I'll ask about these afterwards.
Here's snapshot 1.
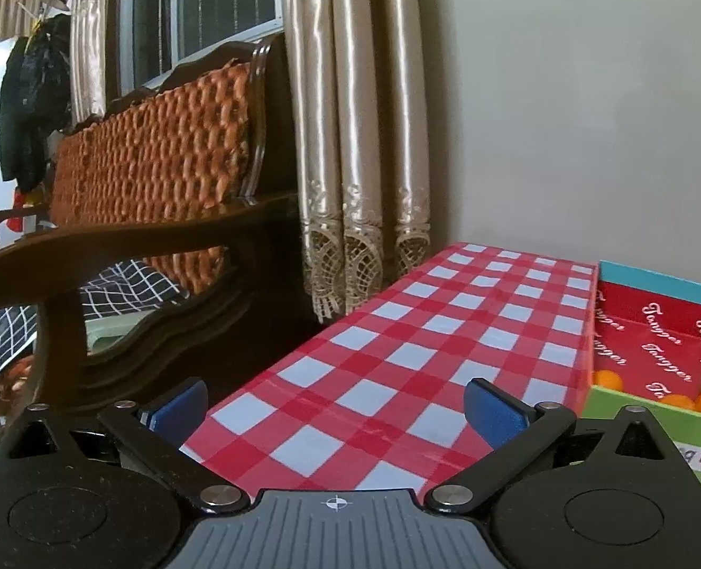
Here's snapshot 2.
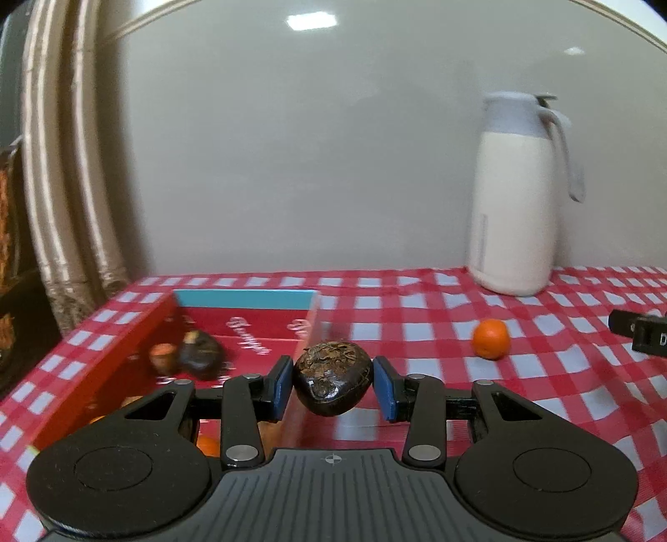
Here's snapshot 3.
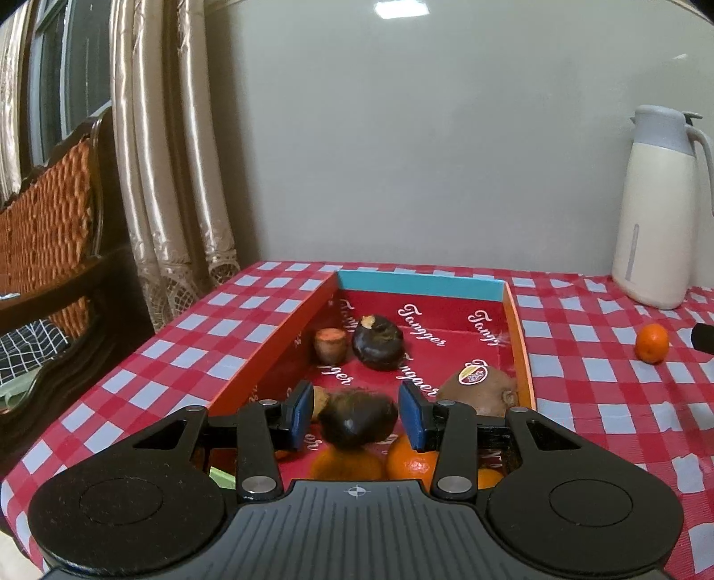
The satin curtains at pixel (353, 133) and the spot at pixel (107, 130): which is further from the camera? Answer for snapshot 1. Comparing the satin curtains at pixel (353, 133) with the spot at pixel (107, 130), the object at greater depth is the spot at pixel (107, 130).
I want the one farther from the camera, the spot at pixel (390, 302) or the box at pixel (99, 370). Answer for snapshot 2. Comparing the box at pixel (99, 370) and the spot at pixel (390, 302), the more distant object is the spot at pixel (390, 302).
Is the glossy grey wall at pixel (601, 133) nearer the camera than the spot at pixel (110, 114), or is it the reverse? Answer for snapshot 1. Comparing the glossy grey wall at pixel (601, 133) and the spot at pixel (110, 114), the smaller distance from the camera belongs to the glossy grey wall at pixel (601, 133).
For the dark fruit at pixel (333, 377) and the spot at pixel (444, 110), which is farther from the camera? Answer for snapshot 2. Of the two, the dark fruit at pixel (333, 377) and the spot at pixel (444, 110), the farther is the spot at pixel (444, 110).
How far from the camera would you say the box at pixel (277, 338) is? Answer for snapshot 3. The camera is separated from the box at pixel (277, 338) by 23.3cm.
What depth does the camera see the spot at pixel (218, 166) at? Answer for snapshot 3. The camera sees the spot at pixel (218, 166) at a depth of 51.0cm.
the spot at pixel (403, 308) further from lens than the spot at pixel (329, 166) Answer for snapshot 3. No
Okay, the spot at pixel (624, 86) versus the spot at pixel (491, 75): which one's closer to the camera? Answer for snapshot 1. Weighing the spot at pixel (624, 86) against the spot at pixel (491, 75) for camera distance, the nearer is the spot at pixel (624, 86).
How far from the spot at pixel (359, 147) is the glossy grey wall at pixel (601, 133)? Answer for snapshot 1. Straight-line distance, the glossy grey wall at pixel (601, 133) to the spot at pixel (359, 147): 37.8cm.
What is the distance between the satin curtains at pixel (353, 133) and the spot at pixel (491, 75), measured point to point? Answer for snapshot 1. The segment joining the satin curtains at pixel (353, 133) and the spot at pixel (491, 75) has a length of 25.4cm.
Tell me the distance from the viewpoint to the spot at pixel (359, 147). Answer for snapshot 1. Relative to the camera, the spot at pixel (359, 147) sits at a depth of 56.2cm.
